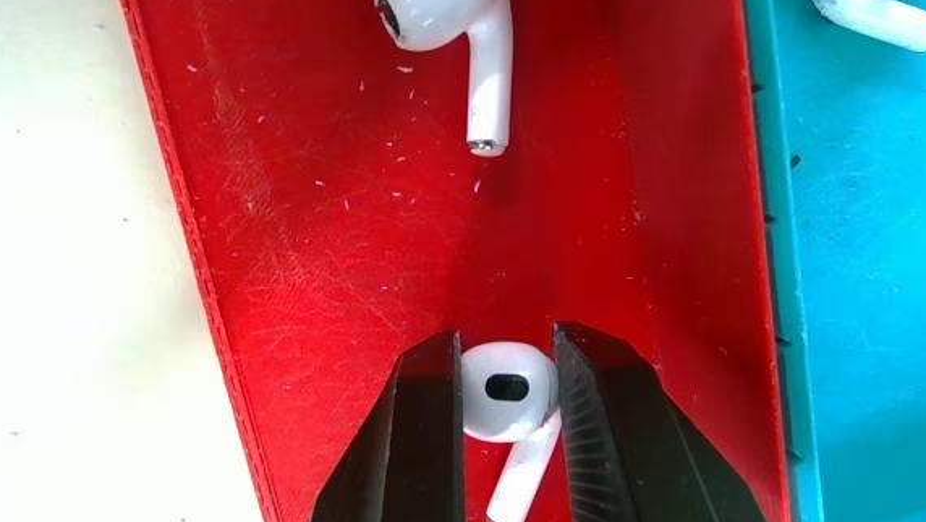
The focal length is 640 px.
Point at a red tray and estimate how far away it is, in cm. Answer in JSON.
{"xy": [348, 232], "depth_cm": 11.8}
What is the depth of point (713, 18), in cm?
8.8
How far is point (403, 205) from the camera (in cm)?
11.9
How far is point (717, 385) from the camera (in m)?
0.107
